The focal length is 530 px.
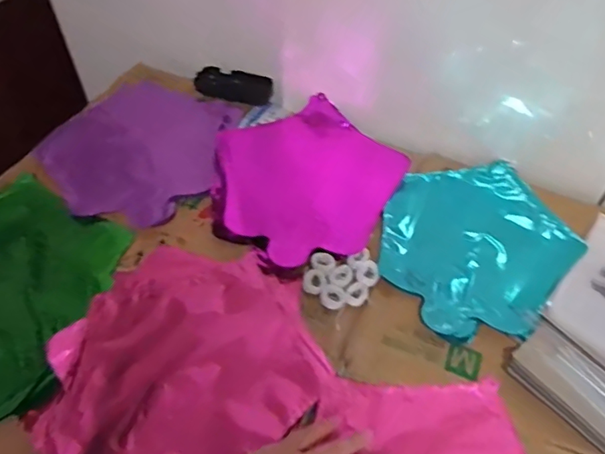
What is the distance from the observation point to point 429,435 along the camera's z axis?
47.4 centimetres

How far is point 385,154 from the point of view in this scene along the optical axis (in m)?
0.757

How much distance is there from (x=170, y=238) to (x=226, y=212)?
0.223ft

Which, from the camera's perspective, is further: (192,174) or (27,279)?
(192,174)

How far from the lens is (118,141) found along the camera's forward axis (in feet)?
2.289

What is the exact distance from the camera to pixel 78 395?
1.628 ft

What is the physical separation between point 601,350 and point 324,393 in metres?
0.275

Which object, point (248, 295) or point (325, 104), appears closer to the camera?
point (248, 295)

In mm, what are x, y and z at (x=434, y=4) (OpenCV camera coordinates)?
(162, -272, 631)

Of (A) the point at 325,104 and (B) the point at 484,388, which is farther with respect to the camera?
(A) the point at 325,104

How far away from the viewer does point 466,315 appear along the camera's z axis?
0.542m

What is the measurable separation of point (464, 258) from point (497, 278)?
0.136ft

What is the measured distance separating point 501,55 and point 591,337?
0.347 metres

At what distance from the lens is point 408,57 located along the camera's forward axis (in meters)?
0.677

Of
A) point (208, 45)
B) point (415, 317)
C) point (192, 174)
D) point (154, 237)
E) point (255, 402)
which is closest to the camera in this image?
point (255, 402)

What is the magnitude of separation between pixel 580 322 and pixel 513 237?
12.5 centimetres

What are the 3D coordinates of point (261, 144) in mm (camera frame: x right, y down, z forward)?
(-52, -108, 693)

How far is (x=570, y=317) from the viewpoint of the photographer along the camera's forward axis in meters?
0.536

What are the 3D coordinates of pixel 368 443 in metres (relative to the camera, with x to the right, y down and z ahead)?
(0.058, 0.185, 0.465)

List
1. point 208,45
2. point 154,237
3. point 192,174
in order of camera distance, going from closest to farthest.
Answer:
point 154,237 → point 192,174 → point 208,45

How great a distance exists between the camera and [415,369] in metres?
0.516

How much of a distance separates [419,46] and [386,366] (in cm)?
40.0

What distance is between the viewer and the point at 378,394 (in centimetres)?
50.0
